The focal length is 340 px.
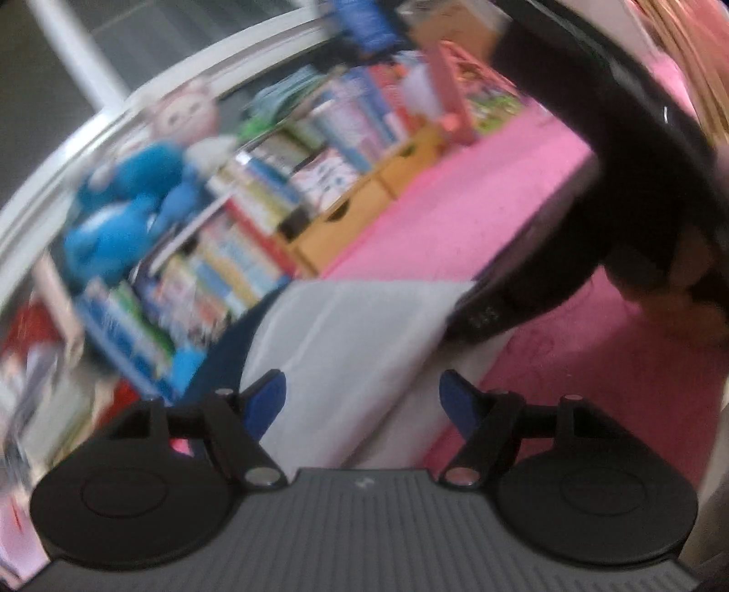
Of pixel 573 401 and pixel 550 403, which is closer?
pixel 573 401

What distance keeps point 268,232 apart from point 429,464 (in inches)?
22.25

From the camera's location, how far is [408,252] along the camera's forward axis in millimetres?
438

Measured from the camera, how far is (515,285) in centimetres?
9.8

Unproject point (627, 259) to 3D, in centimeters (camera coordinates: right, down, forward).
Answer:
(9.6, -1.3, 9.6)

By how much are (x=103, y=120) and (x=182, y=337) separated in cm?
55.3

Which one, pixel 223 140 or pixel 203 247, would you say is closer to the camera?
pixel 203 247

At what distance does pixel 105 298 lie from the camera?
1.419 ft

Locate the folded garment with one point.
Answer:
(346,337)

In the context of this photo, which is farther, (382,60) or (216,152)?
(382,60)

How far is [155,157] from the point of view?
0.485 metres

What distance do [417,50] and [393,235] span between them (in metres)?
0.568

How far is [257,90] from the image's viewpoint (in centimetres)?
74.0

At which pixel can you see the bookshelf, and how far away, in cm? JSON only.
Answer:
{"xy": [255, 227], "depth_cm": 57.0}

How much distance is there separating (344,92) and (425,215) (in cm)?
41.4

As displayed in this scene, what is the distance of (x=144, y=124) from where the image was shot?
59.2 cm

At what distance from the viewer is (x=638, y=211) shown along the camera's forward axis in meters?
0.071

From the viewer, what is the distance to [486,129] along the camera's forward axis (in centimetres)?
61.6

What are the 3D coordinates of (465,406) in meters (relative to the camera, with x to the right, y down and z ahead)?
(0.034, 0.038, 0.108)
